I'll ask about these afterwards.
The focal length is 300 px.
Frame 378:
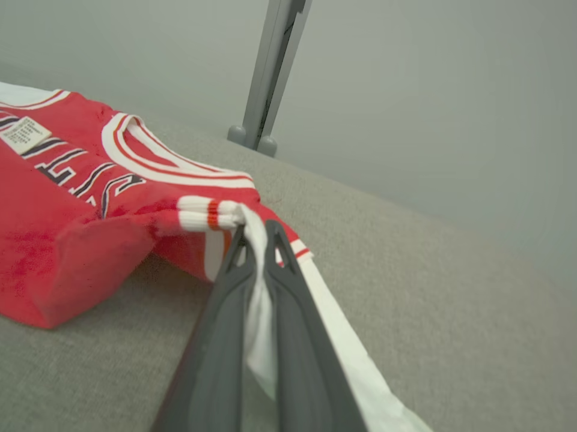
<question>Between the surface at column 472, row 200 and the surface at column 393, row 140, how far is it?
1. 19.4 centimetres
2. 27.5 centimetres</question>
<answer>1. 19.4 centimetres</answer>
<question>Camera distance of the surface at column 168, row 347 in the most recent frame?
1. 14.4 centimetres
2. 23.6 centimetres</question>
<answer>1. 14.4 centimetres</answer>
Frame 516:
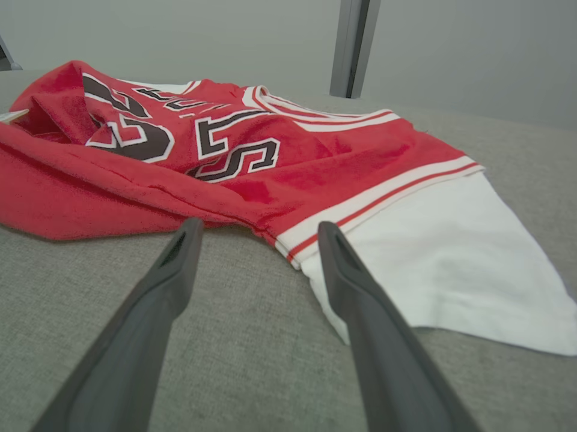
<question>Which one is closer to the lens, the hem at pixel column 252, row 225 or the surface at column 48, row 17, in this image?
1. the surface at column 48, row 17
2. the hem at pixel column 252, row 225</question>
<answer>2. the hem at pixel column 252, row 225</answer>
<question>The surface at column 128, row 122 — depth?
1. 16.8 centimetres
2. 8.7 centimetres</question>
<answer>1. 16.8 centimetres</answer>
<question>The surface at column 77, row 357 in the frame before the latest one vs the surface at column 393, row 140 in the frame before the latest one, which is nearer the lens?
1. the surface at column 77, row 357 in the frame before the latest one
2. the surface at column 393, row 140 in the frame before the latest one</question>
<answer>1. the surface at column 77, row 357 in the frame before the latest one</answer>
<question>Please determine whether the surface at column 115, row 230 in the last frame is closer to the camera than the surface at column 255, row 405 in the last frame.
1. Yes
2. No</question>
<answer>2. No</answer>
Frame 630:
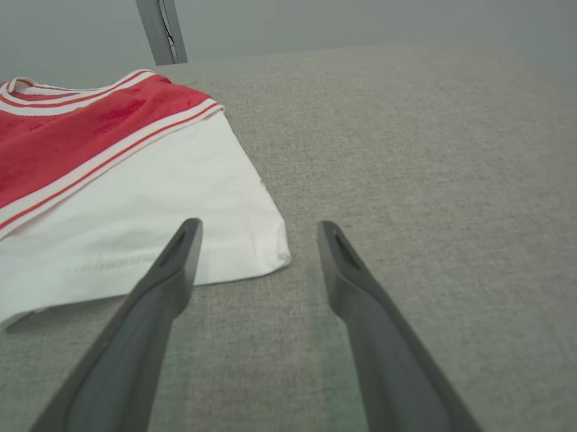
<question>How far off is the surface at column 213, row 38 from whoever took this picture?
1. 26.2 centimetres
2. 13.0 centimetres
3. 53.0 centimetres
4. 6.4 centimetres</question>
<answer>3. 53.0 centimetres</answer>
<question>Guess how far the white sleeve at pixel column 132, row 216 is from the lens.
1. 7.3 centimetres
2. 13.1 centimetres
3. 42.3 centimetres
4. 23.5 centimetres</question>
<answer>2. 13.1 centimetres</answer>
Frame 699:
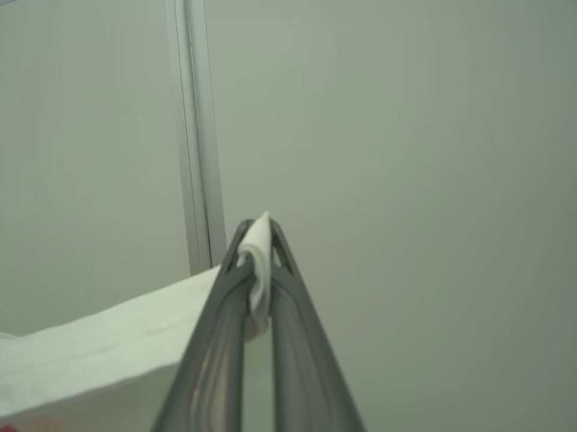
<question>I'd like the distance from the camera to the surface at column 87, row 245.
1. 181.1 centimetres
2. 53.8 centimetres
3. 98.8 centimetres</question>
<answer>2. 53.8 centimetres</answer>
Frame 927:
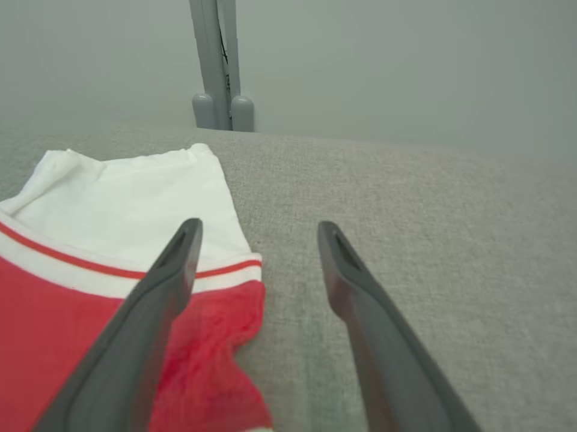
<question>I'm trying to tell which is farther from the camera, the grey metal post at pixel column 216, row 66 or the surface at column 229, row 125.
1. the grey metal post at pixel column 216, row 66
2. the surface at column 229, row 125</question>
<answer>2. the surface at column 229, row 125</answer>
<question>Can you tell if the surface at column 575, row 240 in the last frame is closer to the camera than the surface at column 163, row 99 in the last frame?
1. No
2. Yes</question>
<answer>2. Yes</answer>
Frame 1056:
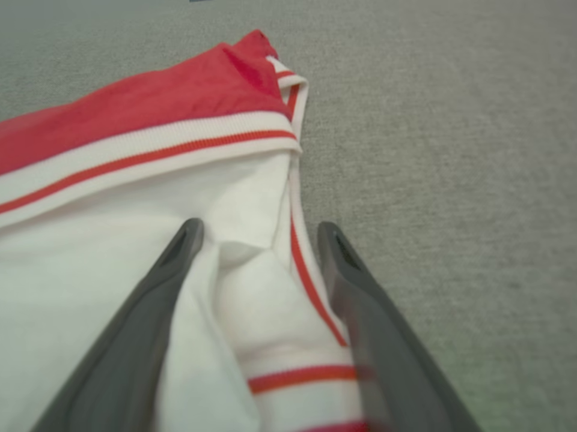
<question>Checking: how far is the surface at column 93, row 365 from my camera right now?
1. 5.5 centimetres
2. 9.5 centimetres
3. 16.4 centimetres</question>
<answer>1. 5.5 centimetres</answer>
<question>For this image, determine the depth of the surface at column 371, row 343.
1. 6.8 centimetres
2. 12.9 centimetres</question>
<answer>1. 6.8 centimetres</answer>
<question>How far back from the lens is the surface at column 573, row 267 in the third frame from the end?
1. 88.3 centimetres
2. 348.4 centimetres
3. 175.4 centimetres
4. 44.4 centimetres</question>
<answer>4. 44.4 centimetres</answer>
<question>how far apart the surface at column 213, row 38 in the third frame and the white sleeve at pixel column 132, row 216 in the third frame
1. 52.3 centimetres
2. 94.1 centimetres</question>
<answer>1. 52.3 centimetres</answer>
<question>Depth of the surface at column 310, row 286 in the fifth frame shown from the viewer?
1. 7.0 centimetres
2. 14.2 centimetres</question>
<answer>2. 14.2 centimetres</answer>
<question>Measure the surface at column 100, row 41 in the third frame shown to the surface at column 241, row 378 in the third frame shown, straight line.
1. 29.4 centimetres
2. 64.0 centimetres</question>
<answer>2. 64.0 centimetres</answer>
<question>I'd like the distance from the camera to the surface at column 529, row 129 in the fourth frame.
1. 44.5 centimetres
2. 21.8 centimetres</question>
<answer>1. 44.5 centimetres</answer>
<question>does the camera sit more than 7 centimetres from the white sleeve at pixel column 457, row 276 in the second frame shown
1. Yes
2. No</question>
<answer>1. Yes</answer>
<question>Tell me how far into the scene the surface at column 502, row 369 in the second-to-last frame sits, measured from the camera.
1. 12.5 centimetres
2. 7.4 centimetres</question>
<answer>1. 12.5 centimetres</answer>
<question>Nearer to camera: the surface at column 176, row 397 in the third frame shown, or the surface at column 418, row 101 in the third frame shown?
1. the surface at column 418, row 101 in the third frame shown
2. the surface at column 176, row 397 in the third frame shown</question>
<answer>2. the surface at column 176, row 397 in the third frame shown</answer>
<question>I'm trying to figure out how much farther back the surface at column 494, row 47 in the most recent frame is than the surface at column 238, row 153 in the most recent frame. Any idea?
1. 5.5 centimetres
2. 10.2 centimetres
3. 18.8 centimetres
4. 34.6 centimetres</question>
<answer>1. 5.5 centimetres</answer>
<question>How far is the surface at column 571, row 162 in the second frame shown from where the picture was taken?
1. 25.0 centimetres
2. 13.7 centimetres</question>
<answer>1. 25.0 centimetres</answer>
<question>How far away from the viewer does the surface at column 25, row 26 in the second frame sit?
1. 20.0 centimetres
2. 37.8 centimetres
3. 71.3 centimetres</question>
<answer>3. 71.3 centimetres</answer>
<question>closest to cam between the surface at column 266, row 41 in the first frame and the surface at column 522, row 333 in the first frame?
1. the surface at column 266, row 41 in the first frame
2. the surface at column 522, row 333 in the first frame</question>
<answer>2. the surface at column 522, row 333 in the first frame</answer>
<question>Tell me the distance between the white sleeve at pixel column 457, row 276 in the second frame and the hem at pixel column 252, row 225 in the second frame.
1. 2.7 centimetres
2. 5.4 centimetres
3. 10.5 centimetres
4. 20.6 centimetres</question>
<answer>3. 10.5 centimetres</answer>
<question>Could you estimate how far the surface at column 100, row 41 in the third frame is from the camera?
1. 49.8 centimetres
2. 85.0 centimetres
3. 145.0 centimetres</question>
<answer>1. 49.8 centimetres</answer>
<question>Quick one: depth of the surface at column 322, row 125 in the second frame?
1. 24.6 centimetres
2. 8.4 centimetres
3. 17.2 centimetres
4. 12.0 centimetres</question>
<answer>1. 24.6 centimetres</answer>
